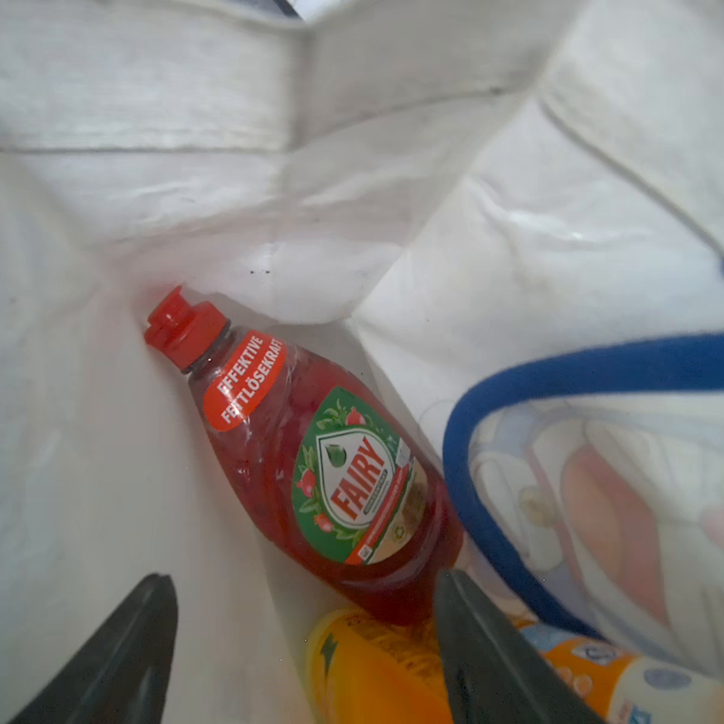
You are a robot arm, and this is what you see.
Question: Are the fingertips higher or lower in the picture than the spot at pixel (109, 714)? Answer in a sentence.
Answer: In the picture, the fingertips appear higher than the spot at pixel (109, 714).

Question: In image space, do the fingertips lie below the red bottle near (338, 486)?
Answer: Yes.

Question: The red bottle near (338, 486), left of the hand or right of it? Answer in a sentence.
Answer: To line up with the red bottle near (338, 486), the gripper must shift right.

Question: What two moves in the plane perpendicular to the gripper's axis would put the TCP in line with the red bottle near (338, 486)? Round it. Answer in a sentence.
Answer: It's 1 cm right and 5 cm down in the gripper's frame.

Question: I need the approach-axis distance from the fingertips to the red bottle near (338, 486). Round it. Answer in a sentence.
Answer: The forward offset of the red bottle near (338, 486) from the gripper's fingertips along the approach axis is 9 cm.

